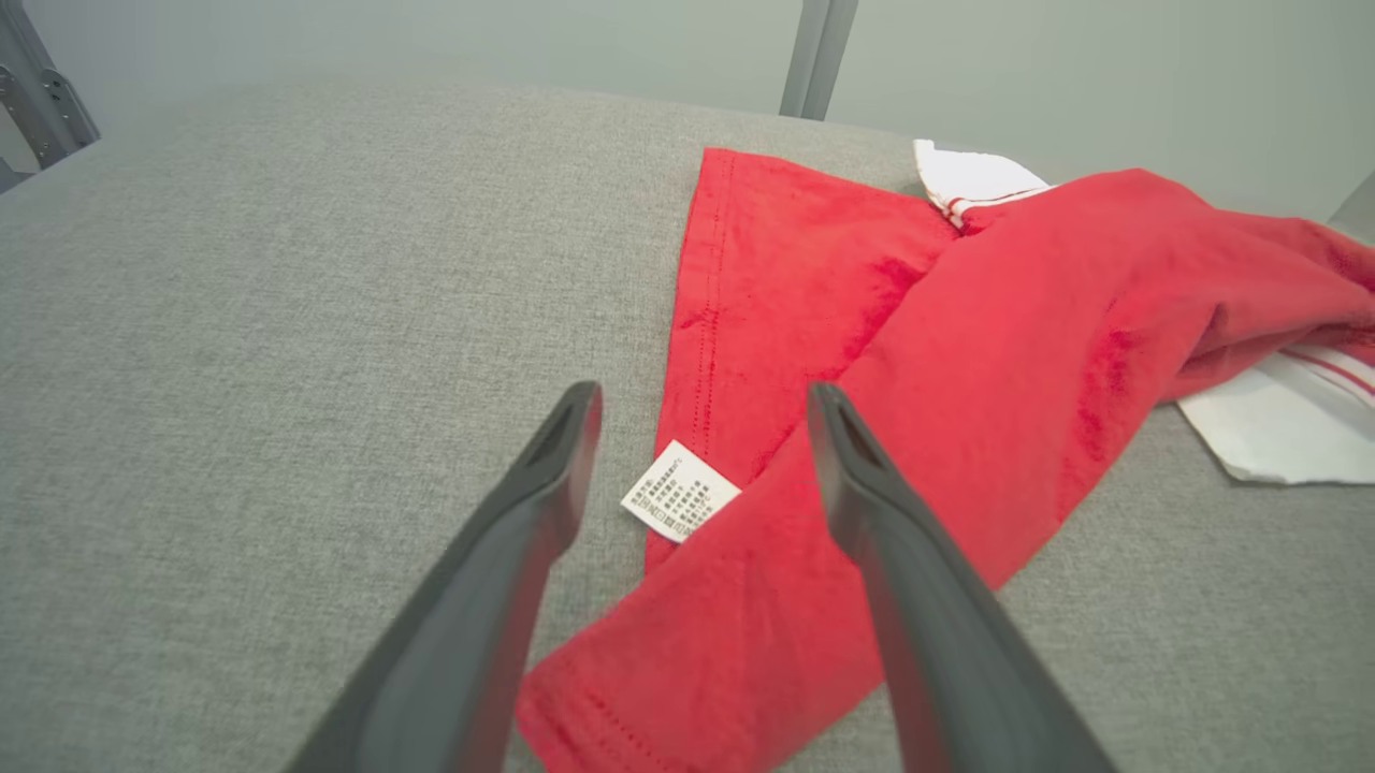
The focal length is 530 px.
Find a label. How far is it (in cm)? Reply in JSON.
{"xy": [678, 504], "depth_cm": 15.6}
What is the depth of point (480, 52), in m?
0.649
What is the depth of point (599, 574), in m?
0.145
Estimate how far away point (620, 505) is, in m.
0.158
